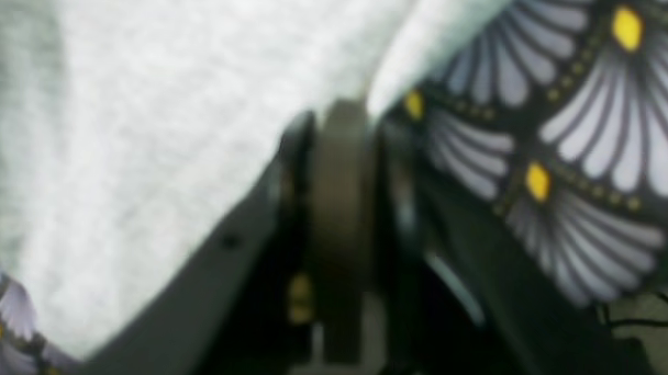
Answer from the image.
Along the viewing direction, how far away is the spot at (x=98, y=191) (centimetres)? Around 16.3 centimetres.
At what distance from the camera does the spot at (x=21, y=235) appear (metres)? Maybe 0.187 metres.
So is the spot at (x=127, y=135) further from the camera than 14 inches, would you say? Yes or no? No
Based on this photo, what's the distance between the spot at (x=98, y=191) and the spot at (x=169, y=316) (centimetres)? My estimate is 10.2 centimetres.
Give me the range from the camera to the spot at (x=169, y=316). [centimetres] I'd say 7.1 centimetres.
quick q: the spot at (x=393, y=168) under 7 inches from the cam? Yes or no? Yes
